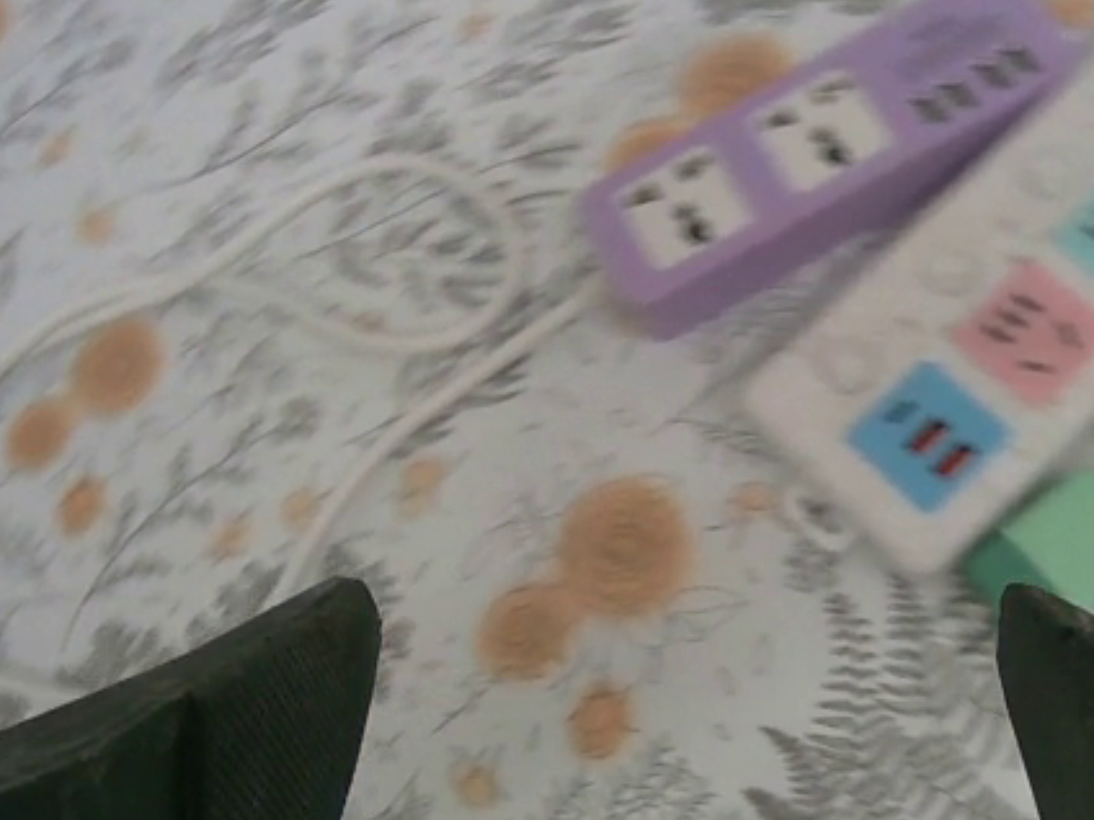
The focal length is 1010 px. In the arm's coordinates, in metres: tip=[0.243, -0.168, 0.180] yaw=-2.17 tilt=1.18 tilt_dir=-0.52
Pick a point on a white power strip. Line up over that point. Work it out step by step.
White power strip: pixel (1041, 290)
Going straight down, the gripper lands at: (799, 697)
Gap right in the image: about 0.078 m
Gap up in the image: about 0.111 m
Image right, in the arm's axes = (cos(yaw), sin(yaw)) = (cos(-2.17), sin(-2.17)) = (-0.564, -0.826)
Image up, in the arm's axes = (-sin(yaw), cos(yaw)) = (0.826, -0.564)
Move = gap right * image right + gap up * image up = 0.078 * (-0.564, -0.826) + 0.111 * (0.826, -0.564) = (0.048, -0.127) m
New position = tip + move = (0.243, -0.168) + (0.048, -0.127) = (0.291, -0.295) m
Length of the move = sqrt(0.048^2 + (-0.127)^2) = 0.136 m
Lined up before the move (within 0.02 m)? 0.136 >= 0.02, so no
